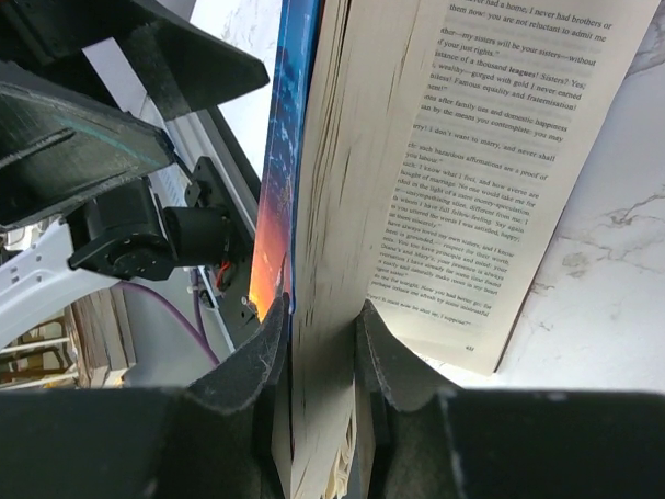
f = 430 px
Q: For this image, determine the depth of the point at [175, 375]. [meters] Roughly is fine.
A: Roughly 0.59 meters from the viewpoint.
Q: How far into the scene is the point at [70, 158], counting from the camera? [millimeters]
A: 159 millimeters or so.
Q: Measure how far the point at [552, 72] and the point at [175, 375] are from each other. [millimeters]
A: The distance is about 564 millimeters.
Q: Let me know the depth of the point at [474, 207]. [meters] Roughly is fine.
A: Somewhere near 0.26 meters.
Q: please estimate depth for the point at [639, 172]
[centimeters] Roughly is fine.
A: 20 centimeters or so.
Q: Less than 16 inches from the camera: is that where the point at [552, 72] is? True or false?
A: True
